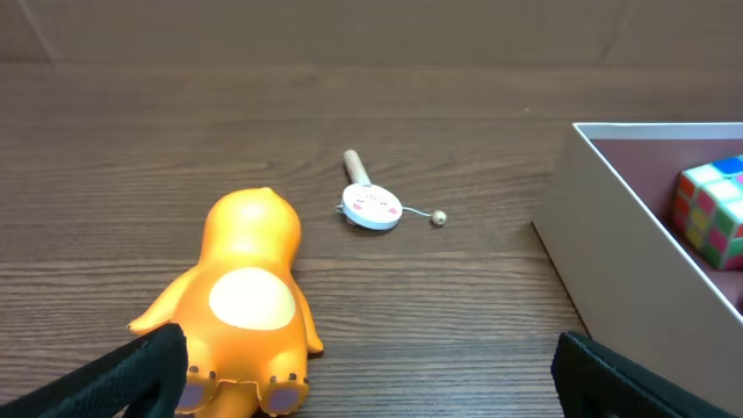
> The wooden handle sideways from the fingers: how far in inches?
Left: 0.6 inches.
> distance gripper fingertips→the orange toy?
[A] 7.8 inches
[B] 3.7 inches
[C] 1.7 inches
B
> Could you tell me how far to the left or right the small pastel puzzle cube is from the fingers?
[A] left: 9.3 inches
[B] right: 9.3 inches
B
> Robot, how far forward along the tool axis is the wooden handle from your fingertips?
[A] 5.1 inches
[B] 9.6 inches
B
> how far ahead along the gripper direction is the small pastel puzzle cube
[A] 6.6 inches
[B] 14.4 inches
A
